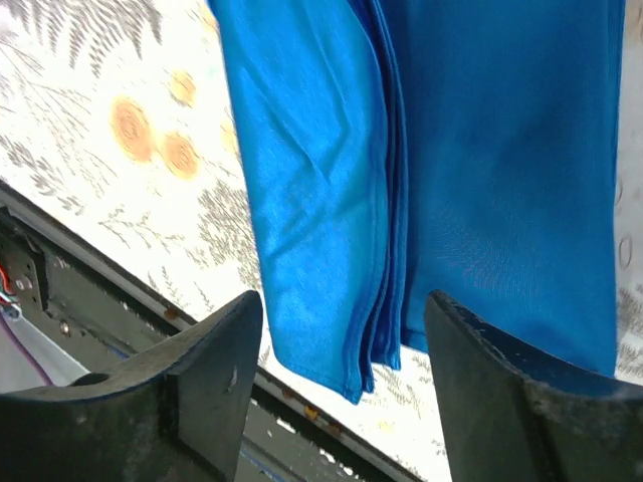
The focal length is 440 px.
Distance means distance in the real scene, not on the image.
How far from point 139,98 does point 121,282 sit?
15.9 cm

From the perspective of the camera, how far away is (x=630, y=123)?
0.137 meters

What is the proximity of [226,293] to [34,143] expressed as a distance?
19.5 centimetres

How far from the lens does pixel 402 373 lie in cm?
22.9

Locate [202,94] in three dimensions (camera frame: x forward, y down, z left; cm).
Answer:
(23.1, -7.6, 6.2)

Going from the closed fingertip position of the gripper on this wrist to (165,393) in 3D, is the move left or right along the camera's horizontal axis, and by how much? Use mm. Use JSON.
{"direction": "left", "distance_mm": 32}

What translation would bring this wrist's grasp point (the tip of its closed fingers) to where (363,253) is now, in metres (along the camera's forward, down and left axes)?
(0.046, -0.014, -0.012)

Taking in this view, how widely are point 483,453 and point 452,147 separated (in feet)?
0.384

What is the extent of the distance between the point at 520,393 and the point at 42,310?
47.7cm

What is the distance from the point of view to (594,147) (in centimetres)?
13.9

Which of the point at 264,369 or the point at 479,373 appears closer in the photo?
the point at 479,373

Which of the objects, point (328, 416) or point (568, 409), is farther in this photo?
point (328, 416)

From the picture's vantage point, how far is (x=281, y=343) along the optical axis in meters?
0.243

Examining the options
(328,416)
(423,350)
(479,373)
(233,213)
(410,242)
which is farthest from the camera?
(328,416)

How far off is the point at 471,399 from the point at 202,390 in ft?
0.181

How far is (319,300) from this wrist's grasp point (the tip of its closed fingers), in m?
0.071

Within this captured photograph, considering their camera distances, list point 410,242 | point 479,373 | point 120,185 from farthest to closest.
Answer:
point 120,185
point 410,242
point 479,373

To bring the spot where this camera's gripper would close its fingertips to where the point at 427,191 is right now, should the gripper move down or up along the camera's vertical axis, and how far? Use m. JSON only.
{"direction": "up", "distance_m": 0.041}

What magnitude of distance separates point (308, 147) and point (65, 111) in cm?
20.3

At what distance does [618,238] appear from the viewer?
0.495 ft

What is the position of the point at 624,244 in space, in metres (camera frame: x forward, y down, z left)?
(0.151, 0.001, -0.110)

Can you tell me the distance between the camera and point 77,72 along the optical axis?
278 mm

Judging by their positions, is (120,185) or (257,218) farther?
(120,185)

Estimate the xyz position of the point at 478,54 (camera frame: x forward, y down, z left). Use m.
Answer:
(0.149, -0.065, -0.055)

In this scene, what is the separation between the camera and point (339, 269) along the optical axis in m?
0.205

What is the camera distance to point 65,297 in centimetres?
40.7

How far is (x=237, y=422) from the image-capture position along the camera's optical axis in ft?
0.373
